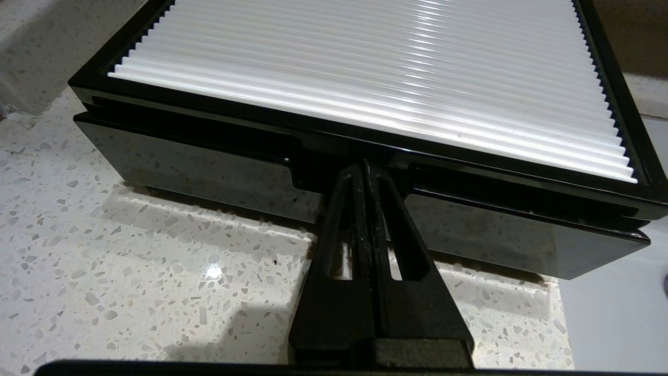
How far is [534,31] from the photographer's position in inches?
6.43

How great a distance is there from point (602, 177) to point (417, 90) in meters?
0.071

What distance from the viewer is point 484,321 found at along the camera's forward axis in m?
0.152

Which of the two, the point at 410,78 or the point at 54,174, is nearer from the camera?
the point at 410,78

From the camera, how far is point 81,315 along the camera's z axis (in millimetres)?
140

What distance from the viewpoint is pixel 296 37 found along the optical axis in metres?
0.145

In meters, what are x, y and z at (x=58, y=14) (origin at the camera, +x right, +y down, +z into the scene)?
(-0.164, -0.107, 0.200)

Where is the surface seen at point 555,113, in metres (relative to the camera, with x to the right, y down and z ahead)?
(0.087, -0.032, 0.132)

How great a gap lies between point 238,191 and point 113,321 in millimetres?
75

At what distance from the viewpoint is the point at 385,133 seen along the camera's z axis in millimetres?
118

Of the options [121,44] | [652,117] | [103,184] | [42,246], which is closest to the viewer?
[121,44]

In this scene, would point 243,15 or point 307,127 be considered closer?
point 307,127

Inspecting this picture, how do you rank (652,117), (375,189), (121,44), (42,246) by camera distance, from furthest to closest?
1. (652,117)
2. (42,246)
3. (121,44)
4. (375,189)

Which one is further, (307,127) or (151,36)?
(151,36)

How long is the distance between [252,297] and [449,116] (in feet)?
0.367

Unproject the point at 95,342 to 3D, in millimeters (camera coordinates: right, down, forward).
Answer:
(-97, 60, 135)

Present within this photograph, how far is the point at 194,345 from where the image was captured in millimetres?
138

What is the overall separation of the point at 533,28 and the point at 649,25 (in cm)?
22.6

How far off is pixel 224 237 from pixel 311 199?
53mm

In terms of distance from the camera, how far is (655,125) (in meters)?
0.262

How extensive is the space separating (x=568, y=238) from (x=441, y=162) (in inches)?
2.32

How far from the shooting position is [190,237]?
16.3 cm

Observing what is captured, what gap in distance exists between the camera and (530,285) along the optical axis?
162mm
